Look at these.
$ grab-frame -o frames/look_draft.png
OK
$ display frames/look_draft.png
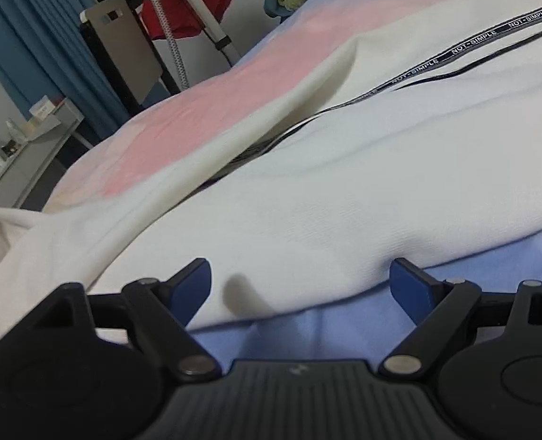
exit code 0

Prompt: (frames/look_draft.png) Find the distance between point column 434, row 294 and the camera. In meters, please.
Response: 0.094 m.

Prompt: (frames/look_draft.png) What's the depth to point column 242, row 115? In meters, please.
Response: 0.415 m.

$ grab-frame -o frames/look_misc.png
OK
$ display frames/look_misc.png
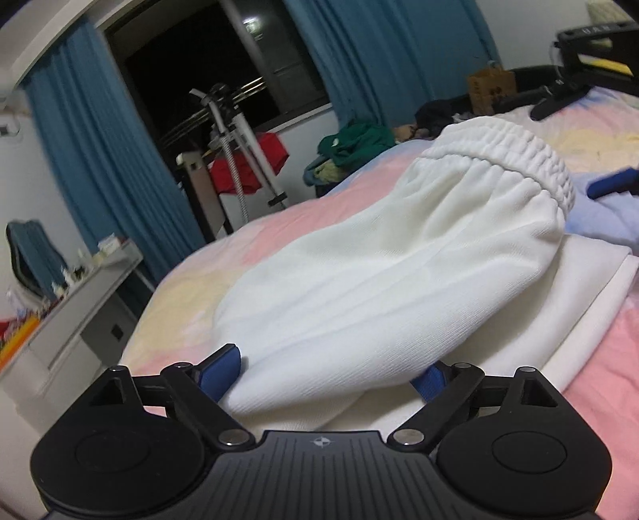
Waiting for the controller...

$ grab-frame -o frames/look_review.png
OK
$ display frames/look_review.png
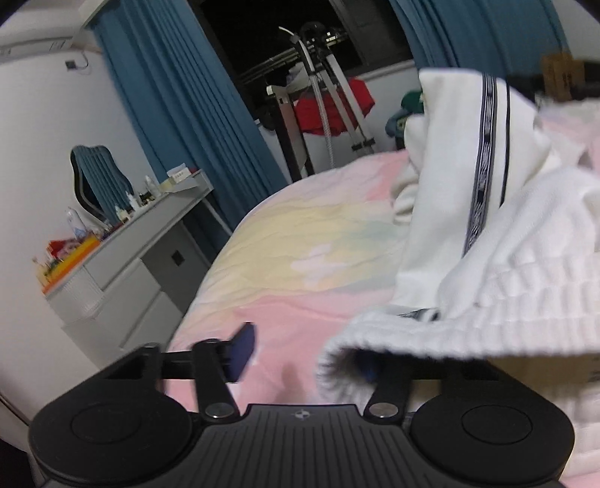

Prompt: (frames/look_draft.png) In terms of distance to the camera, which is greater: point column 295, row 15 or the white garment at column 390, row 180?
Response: Point column 295, row 15.

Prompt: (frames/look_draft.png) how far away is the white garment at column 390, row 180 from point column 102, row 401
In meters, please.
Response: 0.165 m.

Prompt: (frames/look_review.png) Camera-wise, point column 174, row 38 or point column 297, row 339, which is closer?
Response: Point column 297, row 339.

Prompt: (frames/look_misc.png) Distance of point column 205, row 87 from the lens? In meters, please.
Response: 1.671 m.

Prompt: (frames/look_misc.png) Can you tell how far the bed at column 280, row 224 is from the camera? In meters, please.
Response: 0.619 m.

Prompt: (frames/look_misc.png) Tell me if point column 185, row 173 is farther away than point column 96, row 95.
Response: No.

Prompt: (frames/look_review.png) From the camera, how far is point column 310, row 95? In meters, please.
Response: 1.196 m.

